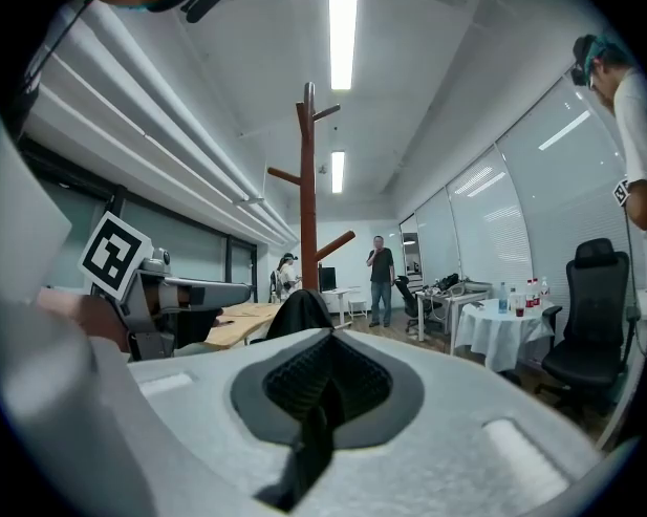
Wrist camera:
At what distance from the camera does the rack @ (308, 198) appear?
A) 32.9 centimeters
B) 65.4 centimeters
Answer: A
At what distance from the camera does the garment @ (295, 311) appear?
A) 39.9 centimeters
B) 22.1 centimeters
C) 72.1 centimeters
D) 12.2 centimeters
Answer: B
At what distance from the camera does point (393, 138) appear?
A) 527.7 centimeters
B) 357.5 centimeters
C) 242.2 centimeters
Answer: C
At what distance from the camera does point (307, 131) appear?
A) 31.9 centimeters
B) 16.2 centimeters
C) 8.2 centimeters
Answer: A
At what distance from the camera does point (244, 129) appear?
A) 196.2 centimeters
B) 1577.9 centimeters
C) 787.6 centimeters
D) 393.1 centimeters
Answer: A
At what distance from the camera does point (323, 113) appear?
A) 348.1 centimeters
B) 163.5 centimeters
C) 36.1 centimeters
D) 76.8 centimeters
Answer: C
